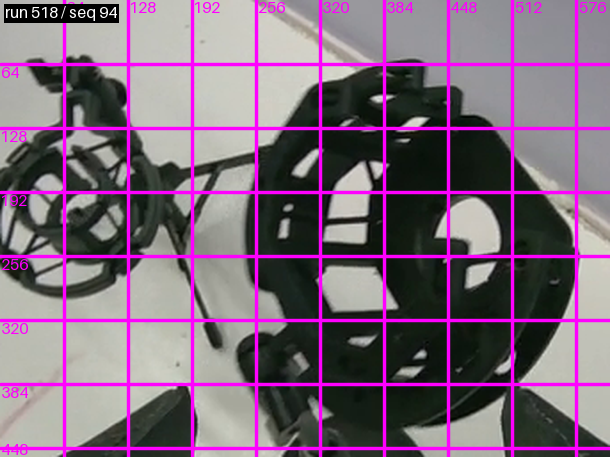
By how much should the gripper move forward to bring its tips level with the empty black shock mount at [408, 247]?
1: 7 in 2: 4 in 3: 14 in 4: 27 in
2
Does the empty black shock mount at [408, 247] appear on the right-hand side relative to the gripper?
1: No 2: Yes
2
